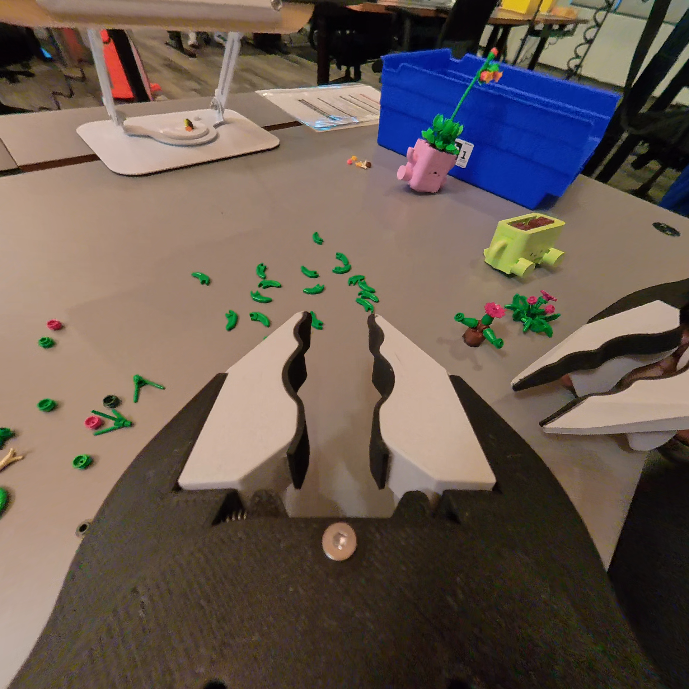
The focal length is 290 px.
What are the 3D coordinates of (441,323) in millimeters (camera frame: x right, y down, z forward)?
(84, -18, 249)

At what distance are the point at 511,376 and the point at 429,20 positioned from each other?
2.807 m

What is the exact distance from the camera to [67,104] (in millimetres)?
2042

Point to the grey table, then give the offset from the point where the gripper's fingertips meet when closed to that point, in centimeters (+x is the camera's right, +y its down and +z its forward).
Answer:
(111, 242), offset (-21.2, -7.8, 11.0)

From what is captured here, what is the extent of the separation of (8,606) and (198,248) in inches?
9.83

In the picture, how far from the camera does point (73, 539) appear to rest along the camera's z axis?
0.137m

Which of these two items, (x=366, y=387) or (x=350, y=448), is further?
(x=366, y=387)

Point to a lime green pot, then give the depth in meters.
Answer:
(526,242), 0.271 meters

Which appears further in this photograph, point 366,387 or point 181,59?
point 181,59

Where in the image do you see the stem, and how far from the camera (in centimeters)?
(481,328), 22.5 centimeters

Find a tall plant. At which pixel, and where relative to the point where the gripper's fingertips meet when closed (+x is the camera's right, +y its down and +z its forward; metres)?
(429, 167), offset (0.105, -0.203, 0.202)

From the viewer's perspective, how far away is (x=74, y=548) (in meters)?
0.135

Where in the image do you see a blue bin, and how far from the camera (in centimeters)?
[521,130], 34.6 centimeters

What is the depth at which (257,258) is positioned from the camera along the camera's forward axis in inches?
10.73

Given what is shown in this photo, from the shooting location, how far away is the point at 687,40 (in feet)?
3.235

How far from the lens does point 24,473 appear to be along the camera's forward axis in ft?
0.494

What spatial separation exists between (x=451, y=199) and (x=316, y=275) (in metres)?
0.248

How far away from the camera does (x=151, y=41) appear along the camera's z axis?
3.261 meters

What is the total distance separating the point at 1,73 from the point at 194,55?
2523 mm

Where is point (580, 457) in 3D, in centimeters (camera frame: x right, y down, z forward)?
(15.5, 7.4, 19.0)

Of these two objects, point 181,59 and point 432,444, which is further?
point 181,59

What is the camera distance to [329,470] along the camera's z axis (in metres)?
0.169
